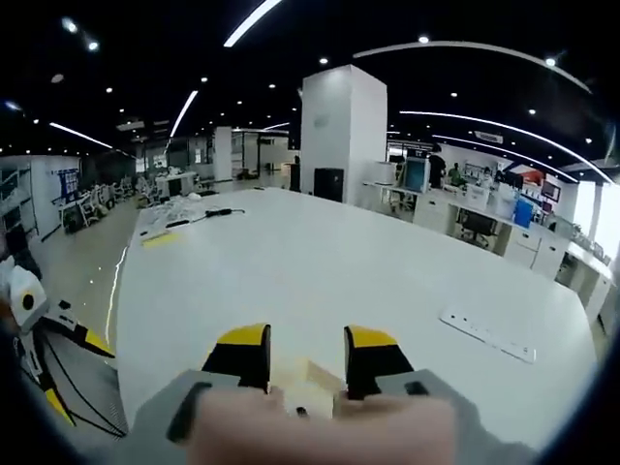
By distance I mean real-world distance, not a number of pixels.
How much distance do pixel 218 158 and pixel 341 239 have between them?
6376 mm

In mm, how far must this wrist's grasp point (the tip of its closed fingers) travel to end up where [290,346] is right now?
220

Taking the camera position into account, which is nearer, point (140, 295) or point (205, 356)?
point (205, 356)

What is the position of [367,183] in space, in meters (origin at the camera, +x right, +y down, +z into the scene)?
(0.771, -0.691, 2.514)

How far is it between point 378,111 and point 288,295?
3315 mm

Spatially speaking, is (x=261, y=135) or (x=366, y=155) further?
(x=261, y=135)

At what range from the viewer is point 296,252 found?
627mm

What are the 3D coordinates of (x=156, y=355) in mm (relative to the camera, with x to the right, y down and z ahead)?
(-259, 202, 233)

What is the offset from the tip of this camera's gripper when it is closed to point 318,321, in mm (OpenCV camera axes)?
(8, 103, 235)

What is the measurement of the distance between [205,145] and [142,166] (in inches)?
89.51

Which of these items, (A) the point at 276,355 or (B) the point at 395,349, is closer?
(B) the point at 395,349

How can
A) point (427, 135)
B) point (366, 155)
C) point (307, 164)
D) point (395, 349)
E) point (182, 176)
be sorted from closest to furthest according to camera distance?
point (395, 349), point (366, 155), point (307, 164), point (182, 176), point (427, 135)

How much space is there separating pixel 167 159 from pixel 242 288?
682.9 cm

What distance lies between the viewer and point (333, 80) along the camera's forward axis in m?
2.353

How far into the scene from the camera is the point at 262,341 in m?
0.085

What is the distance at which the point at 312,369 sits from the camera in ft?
0.782

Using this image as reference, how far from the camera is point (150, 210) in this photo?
42.56 inches

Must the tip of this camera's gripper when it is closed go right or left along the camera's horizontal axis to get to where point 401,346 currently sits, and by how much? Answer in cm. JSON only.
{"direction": "right", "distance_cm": 15.2}

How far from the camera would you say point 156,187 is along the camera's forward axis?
13.259 ft

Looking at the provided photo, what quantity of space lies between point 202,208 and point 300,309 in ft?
3.147

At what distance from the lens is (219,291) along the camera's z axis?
426 mm

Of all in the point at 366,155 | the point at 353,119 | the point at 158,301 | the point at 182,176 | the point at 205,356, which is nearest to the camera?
the point at 205,356

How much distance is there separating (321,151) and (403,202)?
1986 mm

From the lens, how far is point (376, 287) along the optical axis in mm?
464

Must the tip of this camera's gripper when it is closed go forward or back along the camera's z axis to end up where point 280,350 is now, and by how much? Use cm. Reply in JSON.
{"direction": "forward", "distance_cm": 16.7}

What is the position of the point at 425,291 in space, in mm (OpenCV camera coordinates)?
(295, 136, 440)

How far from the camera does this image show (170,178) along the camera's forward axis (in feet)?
13.377
